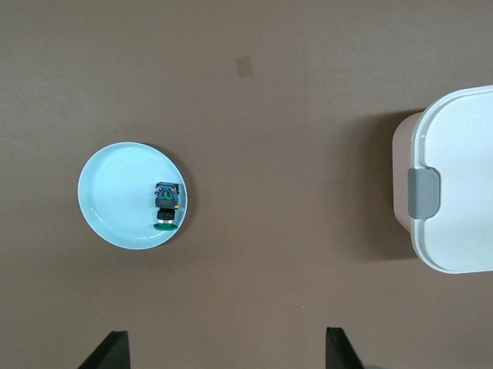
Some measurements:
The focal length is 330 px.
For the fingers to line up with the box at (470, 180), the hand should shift 28 cm right.
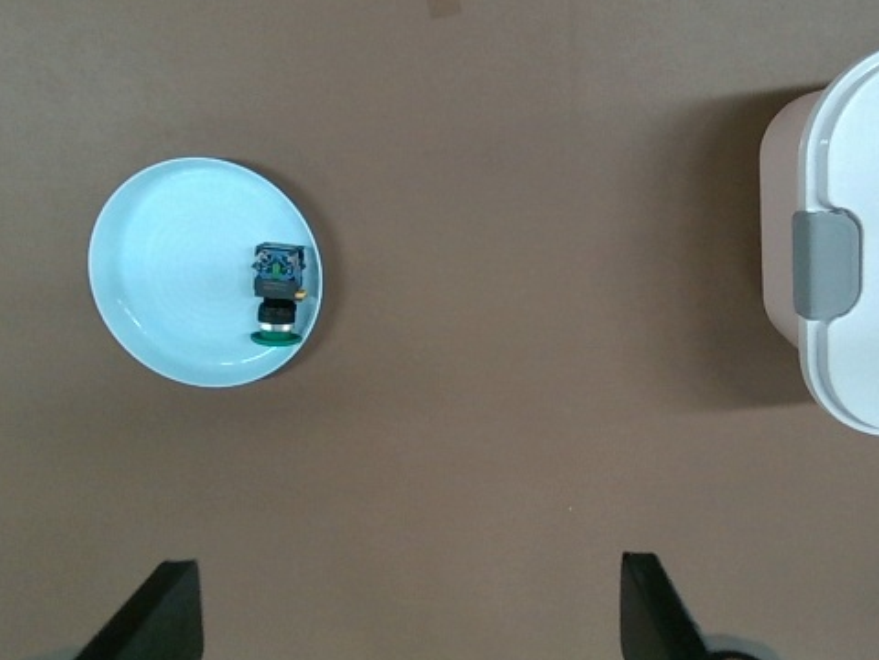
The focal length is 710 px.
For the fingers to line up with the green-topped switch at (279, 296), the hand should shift 13 cm left.
